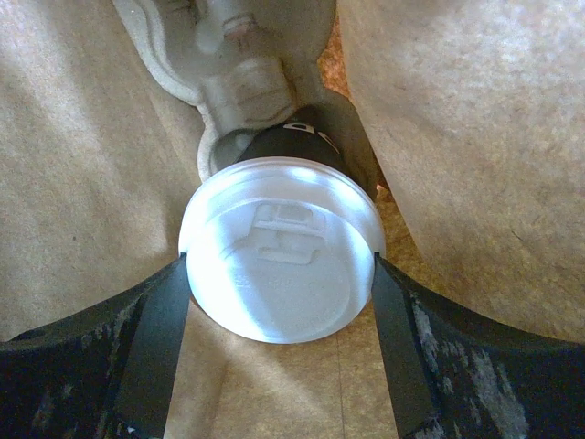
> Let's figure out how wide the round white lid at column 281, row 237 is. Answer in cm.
8.2 centimeters
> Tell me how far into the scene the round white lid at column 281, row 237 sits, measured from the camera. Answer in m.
0.135 meters
